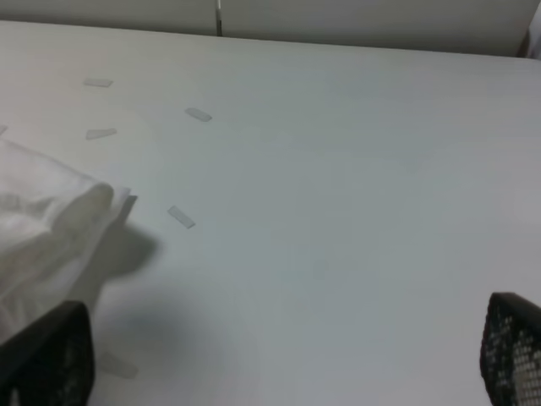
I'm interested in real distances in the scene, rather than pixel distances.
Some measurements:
<question>distance the spot at pixel (341, 90) and the spot at pixel (388, 263)</question>
<answer>24.4 centimetres</answer>
<question>What distance is the spot at pixel (535, 254) from the camera at?</question>
<answer>40.1 centimetres</answer>
<question>What is the distance between the camera and the spot at pixel (390, 122)?</question>
<answer>52.2 centimetres</answer>
<question>How far is the spot at pixel (303, 331) located from the spot at pixel (535, 254)?</question>
<answer>20.1 centimetres</answer>
<question>How far off is the spot at pixel (123, 203) from the spot at pixel (390, 122)?</question>
<answer>28.0 centimetres</answer>
<question>Can you see whether the spot at pixel (303, 331) or the spot at pixel (123, 203) is farther from the camera?</question>
<answer>the spot at pixel (123, 203)</answer>
<question>Find which of the spot at pixel (261, 161) and the spot at pixel (388, 263) lies farther from the camera.</question>
<answer>the spot at pixel (261, 161)</answer>
<question>Say whether the spot at pixel (341, 90) is located less than 100 centimetres from the camera that shot this.</question>
<answer>yep</answer>
